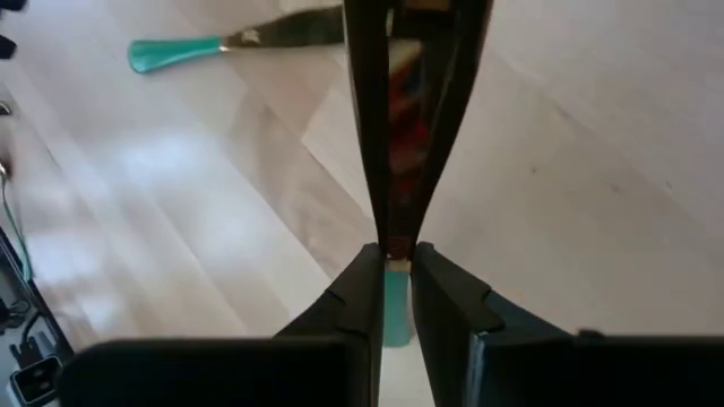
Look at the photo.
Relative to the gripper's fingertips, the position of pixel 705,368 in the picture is lower.
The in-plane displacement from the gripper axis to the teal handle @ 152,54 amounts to 15.3 cm to the left and 6.3 cm up.
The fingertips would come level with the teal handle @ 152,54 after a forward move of 17.2 cm.
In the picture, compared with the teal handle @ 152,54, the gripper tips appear lower.
